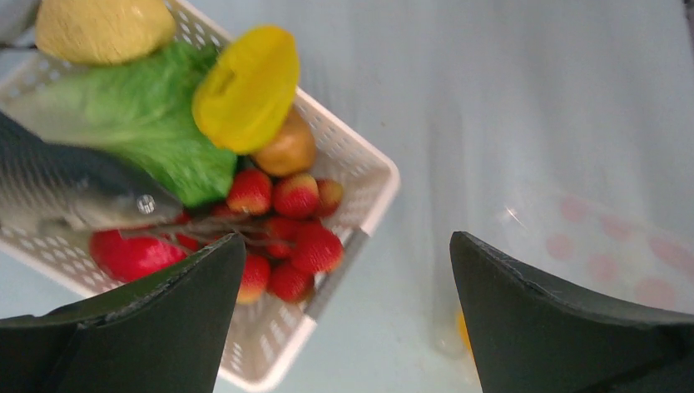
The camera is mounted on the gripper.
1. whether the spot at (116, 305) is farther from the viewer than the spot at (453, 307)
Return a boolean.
false
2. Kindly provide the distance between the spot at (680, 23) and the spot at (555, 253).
491 millimeters
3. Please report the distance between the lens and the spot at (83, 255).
257 millimeters
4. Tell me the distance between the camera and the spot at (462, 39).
454 millimeters
